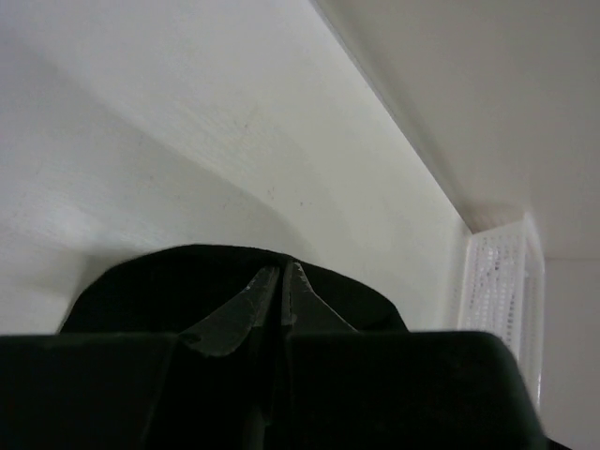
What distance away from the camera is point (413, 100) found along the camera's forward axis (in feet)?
1.653

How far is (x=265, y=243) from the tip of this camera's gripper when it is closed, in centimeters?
17.0

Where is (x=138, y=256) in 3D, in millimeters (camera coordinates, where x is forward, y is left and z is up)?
(235, 100, -17)

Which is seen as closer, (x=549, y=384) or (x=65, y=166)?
(x=65, y=166)

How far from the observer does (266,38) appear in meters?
0.326

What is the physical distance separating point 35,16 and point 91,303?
0.529 ft

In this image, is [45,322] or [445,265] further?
[445,265]

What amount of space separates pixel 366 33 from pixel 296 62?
12.7 cm

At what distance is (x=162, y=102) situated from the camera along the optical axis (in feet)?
0.822

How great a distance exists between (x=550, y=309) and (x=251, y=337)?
2.981 ft

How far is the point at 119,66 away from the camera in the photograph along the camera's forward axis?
0.753 ft

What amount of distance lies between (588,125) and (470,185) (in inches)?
8.18

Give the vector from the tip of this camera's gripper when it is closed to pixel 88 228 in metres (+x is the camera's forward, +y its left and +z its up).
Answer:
(0.065, 0.116, 0.018)

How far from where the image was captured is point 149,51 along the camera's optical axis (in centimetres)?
24.5

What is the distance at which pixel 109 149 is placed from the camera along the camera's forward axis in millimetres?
224

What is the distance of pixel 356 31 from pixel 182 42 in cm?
24.2

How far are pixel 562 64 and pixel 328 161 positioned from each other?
27.5 cm

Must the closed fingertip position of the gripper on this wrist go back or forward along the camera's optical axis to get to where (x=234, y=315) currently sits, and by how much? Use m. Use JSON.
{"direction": "back", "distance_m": 0.060}

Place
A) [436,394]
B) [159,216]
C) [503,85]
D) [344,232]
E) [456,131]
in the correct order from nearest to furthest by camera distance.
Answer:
[436,394], [159,216], [344,232], [503,85], [456,131]

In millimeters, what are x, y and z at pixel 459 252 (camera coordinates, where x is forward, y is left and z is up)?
(685, -314, -42)

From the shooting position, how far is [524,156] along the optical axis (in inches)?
21.20

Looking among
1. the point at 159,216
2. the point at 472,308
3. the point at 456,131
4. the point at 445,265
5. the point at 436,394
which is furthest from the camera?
the point at 472,308

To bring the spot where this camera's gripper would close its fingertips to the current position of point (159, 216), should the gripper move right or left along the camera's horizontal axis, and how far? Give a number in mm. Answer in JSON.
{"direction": "left", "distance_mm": 85}

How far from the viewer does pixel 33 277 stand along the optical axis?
0.193 meters

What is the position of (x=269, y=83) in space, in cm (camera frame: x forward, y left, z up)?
(32.7, 2.1, 13.1)

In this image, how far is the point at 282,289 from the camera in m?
0.113

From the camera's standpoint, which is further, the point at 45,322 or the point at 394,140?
the point at 394,140
